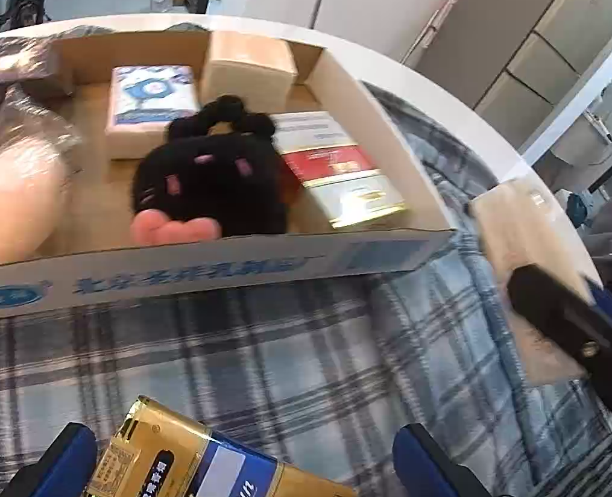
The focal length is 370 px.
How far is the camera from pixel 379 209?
0.613 feet

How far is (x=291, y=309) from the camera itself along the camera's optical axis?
168 mm

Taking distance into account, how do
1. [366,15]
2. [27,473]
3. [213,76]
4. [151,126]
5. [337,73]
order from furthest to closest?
[366,15] > [337,73] > [213,76] > [151,126] > [27,473]

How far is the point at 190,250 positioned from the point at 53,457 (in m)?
0.078

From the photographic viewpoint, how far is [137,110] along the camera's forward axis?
17.3 centimetres

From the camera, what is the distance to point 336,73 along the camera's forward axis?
25.1cm

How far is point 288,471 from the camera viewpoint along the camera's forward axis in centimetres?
10.3

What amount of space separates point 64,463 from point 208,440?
0.148ft

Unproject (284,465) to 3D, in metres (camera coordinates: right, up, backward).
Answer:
(-0.005, -0.068, -0.104)

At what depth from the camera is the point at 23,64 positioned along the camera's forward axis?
0.363 ft

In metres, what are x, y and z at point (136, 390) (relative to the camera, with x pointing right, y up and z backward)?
(-0.063, -0.052, -0.121)

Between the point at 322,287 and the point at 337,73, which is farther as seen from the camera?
the point at 337,73

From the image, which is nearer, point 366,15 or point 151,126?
point 151,126

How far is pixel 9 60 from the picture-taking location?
0.107 metres

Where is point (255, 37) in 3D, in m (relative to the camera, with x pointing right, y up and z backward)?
(-0.027, 0.143, -0.218)

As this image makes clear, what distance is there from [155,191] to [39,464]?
4.15 inches

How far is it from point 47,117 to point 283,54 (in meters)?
0.148

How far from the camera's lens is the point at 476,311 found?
20.9cm

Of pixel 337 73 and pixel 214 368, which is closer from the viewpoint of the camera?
pixel 214 368

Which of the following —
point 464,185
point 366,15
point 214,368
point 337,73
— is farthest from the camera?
point 366,15

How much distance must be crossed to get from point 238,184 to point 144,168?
39 mm

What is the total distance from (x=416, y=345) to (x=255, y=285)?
83mm

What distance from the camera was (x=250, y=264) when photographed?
14.2cm
